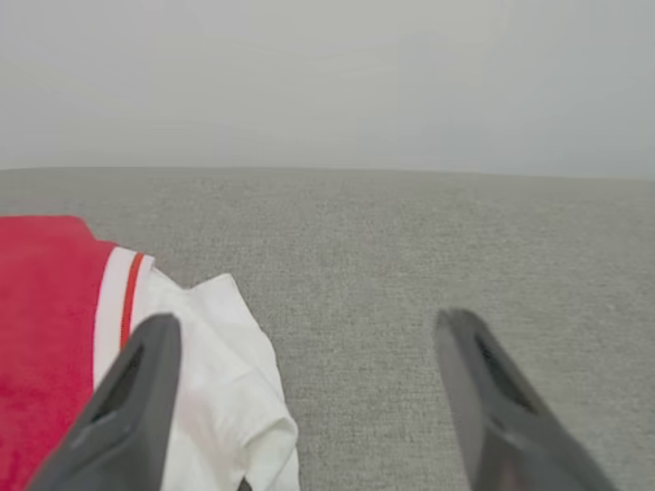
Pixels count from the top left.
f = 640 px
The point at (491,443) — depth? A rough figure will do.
roughly 8 cm

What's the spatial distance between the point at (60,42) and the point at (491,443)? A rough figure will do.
roughly 56 cm

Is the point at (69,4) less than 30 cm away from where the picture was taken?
no

